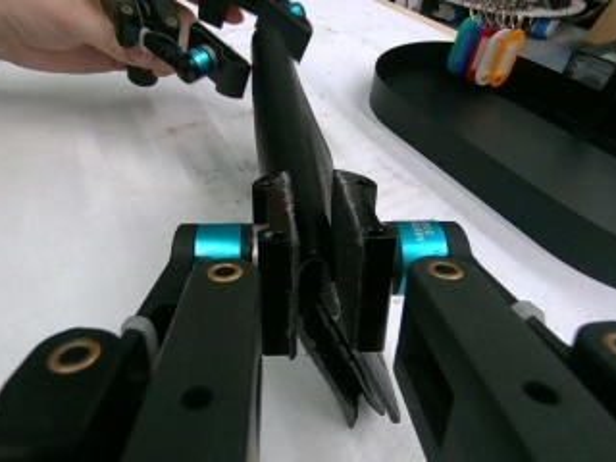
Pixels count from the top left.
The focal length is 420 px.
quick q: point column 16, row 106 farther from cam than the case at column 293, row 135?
Yes
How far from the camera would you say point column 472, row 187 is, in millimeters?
281 millimeters
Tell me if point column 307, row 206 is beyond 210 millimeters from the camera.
No
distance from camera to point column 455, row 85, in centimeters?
40.4 centimeters
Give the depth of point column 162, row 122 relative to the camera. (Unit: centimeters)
31.7 centimeters
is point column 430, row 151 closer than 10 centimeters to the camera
No
